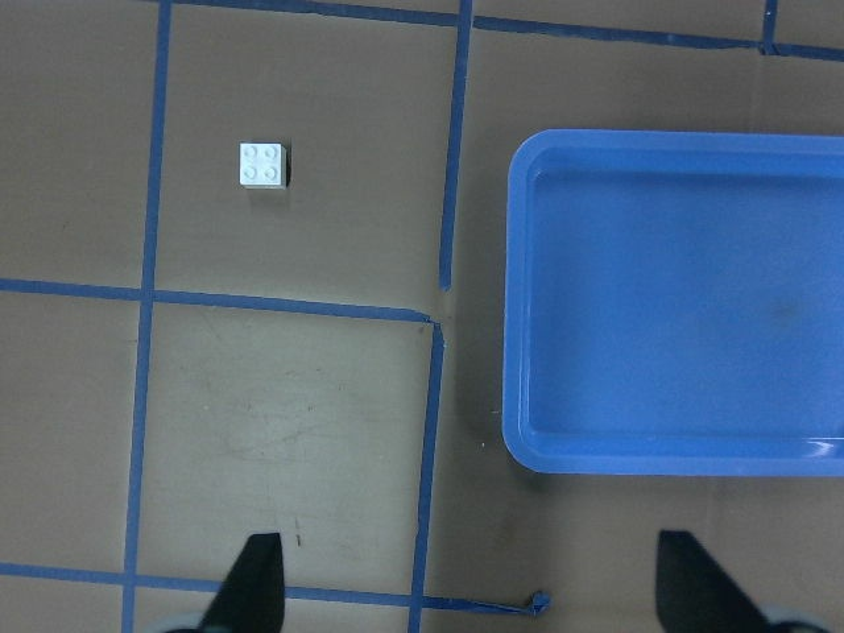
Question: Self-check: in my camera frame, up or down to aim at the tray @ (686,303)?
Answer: up

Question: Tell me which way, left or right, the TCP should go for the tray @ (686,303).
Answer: right

